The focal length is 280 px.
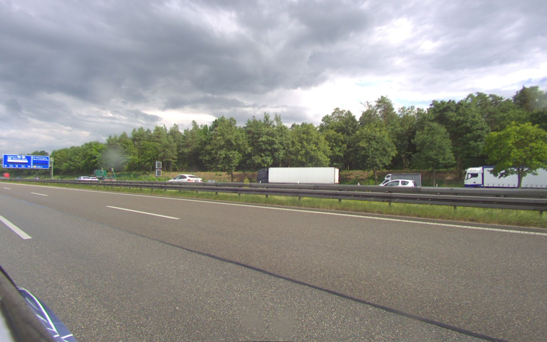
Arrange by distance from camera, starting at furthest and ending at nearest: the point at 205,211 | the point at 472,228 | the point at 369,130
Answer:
the point at 369,130
the point at 205,211
the point at 472,228

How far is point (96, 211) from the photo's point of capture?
11.9m

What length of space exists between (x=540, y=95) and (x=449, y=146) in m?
40.1

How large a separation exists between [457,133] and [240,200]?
5669 cm

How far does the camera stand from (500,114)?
2215 inches

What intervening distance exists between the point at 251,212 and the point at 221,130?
5679 centimetres

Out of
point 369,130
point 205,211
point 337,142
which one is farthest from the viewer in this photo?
point 337,142

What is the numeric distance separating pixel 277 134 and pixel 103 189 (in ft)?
137

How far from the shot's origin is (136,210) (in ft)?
39.5

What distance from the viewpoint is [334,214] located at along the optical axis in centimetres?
981

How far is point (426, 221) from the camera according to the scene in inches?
350

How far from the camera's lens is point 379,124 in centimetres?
6052

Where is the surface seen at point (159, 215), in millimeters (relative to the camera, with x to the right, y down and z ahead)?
(-3873, 1573, 10076)

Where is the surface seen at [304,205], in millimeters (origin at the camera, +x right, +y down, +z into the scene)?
(1474, 1459, 11864)

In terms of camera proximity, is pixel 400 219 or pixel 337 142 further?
pixel 337 142

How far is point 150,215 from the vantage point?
10.4 meters

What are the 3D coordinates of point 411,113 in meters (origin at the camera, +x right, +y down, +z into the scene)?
(33.84, -13.03, 67.51)

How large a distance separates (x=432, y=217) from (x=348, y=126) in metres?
60.6

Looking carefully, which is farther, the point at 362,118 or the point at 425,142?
the point at 362,118

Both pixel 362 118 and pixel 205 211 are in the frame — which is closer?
pixel 205 211

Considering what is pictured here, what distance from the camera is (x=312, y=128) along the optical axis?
203ft

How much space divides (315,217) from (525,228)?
5.47 m

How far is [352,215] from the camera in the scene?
1049 centimetres
